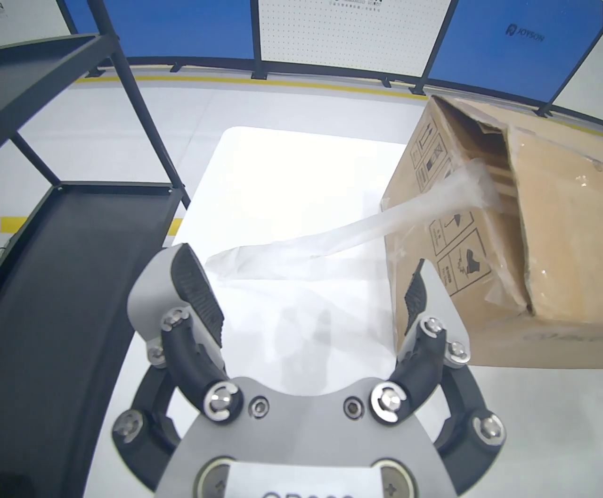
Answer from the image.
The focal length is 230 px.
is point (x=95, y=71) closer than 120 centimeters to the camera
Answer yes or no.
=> no
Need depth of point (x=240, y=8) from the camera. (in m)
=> 1.575 meters
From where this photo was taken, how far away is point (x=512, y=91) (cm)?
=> 194.8 centimeters
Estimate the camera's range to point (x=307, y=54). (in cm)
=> 185.1 centimeters
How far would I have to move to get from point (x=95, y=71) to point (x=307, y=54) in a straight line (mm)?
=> 1857 millimeters
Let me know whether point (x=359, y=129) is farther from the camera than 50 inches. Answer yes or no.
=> yes
